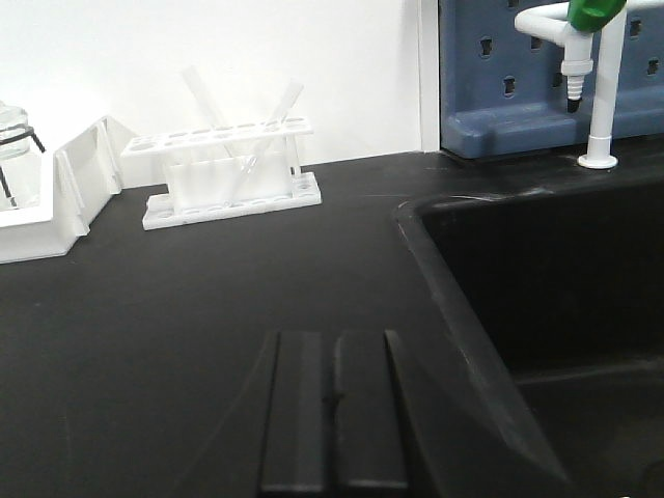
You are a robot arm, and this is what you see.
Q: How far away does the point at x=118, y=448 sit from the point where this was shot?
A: 32.1 cm
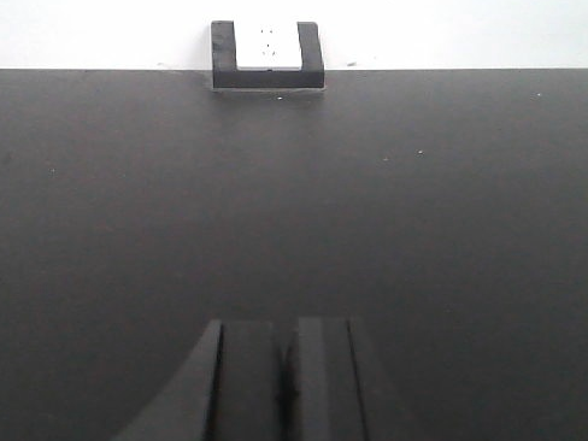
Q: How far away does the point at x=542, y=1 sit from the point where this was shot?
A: 86.5 cm
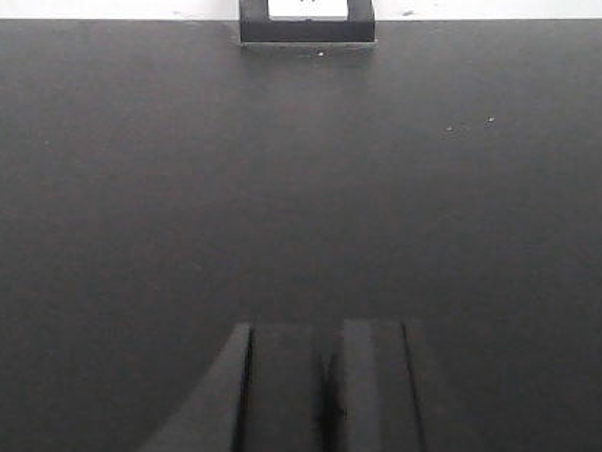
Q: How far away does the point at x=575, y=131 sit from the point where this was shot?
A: 58.3 cm
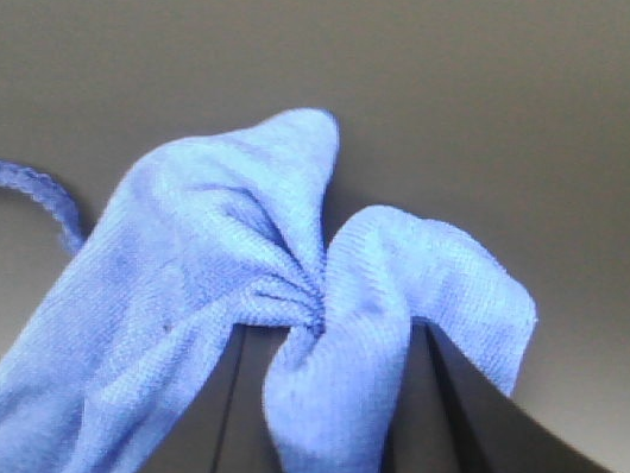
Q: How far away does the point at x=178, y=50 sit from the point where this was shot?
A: 18.4 cm
